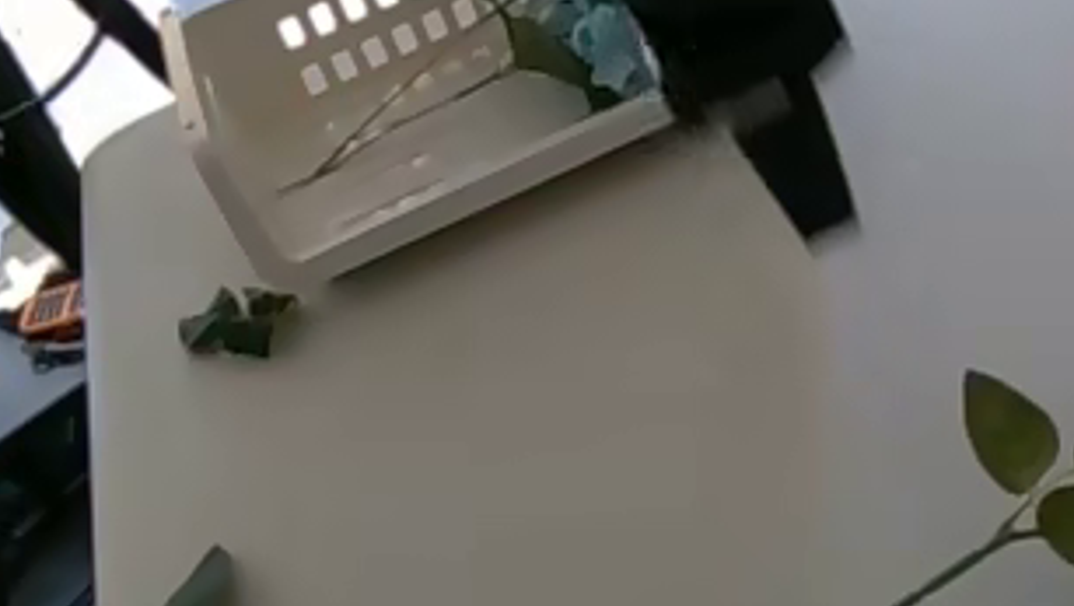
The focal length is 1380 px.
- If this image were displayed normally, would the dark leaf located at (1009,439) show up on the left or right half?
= right
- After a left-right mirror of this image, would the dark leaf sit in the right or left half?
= left
